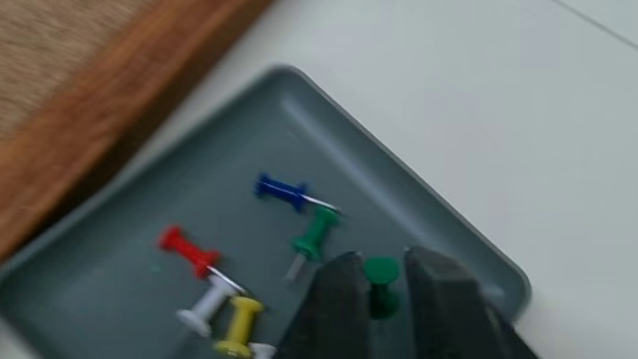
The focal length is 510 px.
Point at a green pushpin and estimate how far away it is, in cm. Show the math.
Location: (308, 245)
Opposite edges: (291, 281), (325, 208)
Span in the image = √((325 - 291)² + (281 - 208)²) = 81 px
True span ≈ 2.2 cm
Distance from the camera = focal length · true span / span in the image = 510 · 2.2 / 81 = 13.9 cm
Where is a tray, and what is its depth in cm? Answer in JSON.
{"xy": [89, 294], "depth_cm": 11.2}
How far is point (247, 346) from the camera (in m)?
0.119
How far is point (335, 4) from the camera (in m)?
0.164
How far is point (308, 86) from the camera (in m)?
0.143
